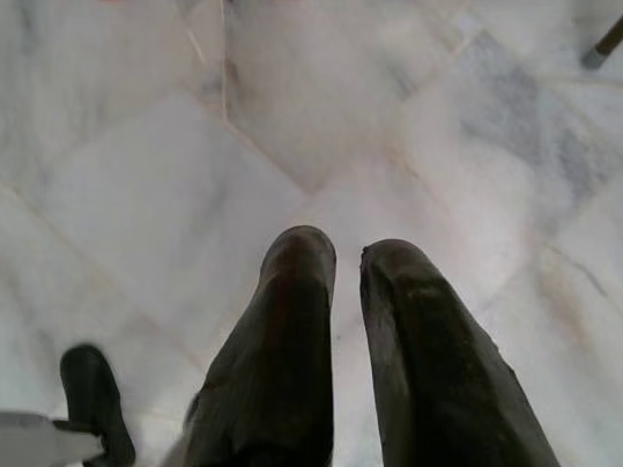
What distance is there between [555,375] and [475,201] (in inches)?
10.33

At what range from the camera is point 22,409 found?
0.687 m

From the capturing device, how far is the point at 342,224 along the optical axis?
65.7 cm

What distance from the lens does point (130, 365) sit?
26.68 inches

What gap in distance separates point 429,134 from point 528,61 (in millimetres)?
169

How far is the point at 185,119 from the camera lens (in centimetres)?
67.9

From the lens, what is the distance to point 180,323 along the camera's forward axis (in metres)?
0.673

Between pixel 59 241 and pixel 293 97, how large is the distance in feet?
1.339

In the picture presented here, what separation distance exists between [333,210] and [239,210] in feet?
0.444

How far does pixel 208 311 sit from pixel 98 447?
21.8 centimetres

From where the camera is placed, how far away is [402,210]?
0.650 meters

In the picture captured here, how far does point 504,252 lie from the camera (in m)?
0.638

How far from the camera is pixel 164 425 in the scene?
0.671 meters

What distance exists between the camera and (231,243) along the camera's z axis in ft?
2.200

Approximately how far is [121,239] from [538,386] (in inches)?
24.73

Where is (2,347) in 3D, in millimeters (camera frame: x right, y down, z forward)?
(-466, 172, 696)

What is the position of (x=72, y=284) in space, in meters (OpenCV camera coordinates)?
(-0.357, 0.077, 0.688)

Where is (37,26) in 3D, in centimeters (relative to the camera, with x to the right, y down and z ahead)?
(-41.7, -31.6, 70.0)
